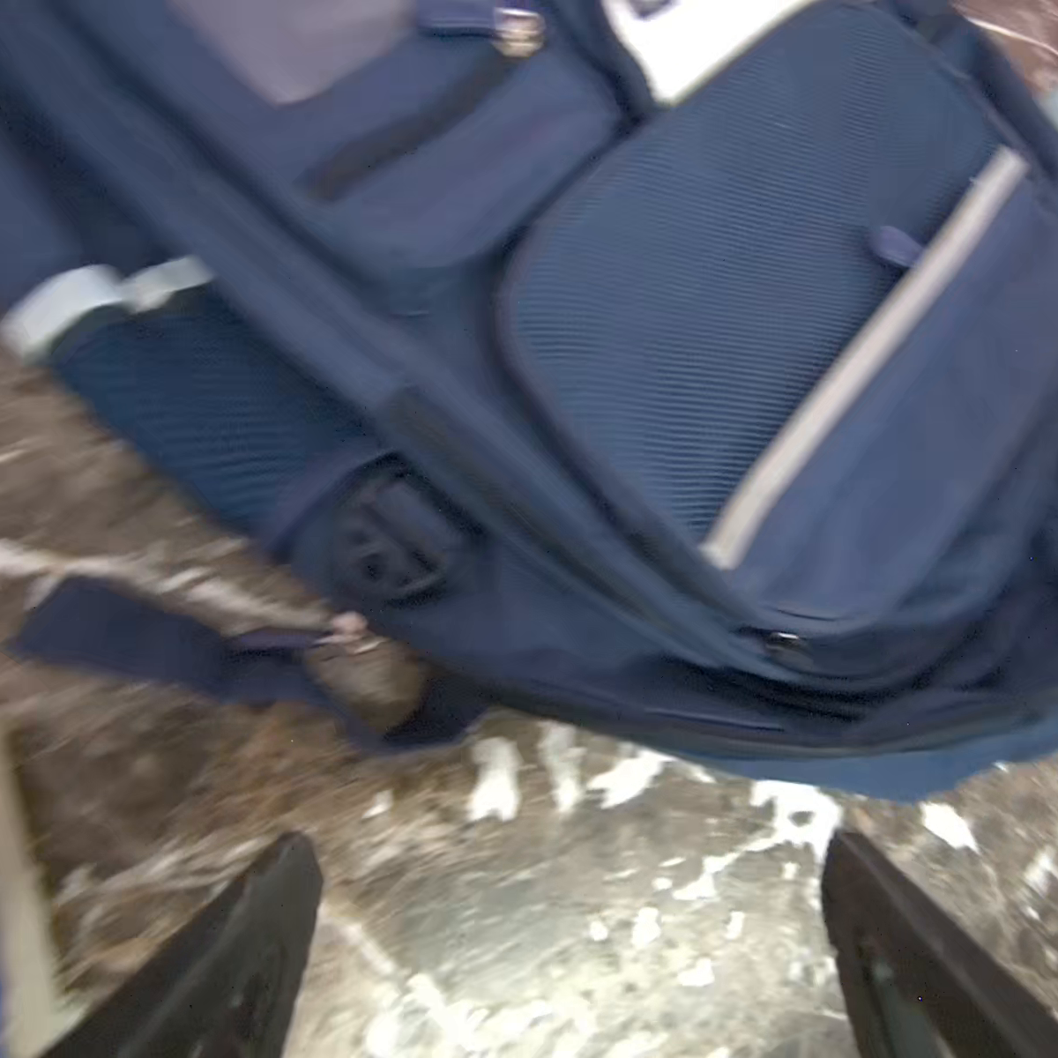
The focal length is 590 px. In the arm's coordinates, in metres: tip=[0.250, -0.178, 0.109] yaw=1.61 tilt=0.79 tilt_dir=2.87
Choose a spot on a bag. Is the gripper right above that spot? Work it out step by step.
Bag: pixel (656, 367)
Where the gripper would land: (464, 790)
Offset right in the image ≈ 0.045 m
Offset up in the image ≈ 0.115 m
Image right, in the arm's axes = (cos(yaw), sin(yaw)) = (cos(1.61), sin(1.61)) = (-0.039, 0.999)
Image up, in the arm's axes = (-sin(yaw), cos(yaw)) = (-0.999, -0.039)
Move = offset right · image right + offset up · image up = 0.045 · (-0.039, 0.999) + 0.115 · (-0.999, -0.039) = (-0.117, 0.040) m
Goal = tip + move = (0.250, -0.178) + (-0.117, 0.040) = (0.133, -0.138) m
Length of the move = √((-0.117)² + 0.040²) = 0.124 m
Lined up (within 0.02 m)? 0.124 ≥ 0.02, so no
